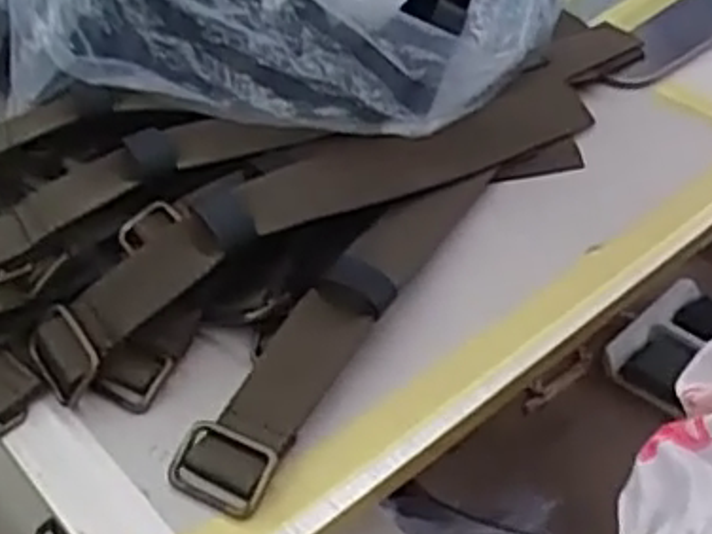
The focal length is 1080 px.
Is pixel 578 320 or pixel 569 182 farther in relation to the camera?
pixel 569 182

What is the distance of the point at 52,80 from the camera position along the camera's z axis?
552mm

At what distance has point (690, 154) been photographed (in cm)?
59.4

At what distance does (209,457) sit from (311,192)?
0.438ft

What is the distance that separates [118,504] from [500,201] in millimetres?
243

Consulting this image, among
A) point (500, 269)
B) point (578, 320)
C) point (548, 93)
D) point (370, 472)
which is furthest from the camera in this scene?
point (548, 93)

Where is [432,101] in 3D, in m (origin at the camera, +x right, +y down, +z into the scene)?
(0.037, -0.081, 0.520)

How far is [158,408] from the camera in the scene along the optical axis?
48.1 centimetres

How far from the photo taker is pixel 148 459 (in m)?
0.462

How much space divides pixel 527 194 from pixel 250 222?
16.1cm

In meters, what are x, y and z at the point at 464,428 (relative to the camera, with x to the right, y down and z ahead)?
(0.046, 0.068, 0.461)

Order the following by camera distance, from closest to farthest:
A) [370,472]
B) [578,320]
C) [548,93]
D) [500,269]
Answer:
[370,472] → [578,320] → [500,269] → [548,93]

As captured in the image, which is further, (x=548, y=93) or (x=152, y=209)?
(x=548, y=93)

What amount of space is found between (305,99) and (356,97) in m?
0.025

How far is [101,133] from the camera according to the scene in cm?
55.7

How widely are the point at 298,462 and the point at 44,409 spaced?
4.86 inches

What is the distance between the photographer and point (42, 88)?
0.563m

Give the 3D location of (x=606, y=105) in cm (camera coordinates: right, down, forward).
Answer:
(14.5, -9.3, 61.2)

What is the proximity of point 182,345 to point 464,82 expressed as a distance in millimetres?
181

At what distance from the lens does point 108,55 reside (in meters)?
0.525

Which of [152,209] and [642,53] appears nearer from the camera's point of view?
[152,209]

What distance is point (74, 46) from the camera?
1.721ft

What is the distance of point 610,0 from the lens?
673 millimetres
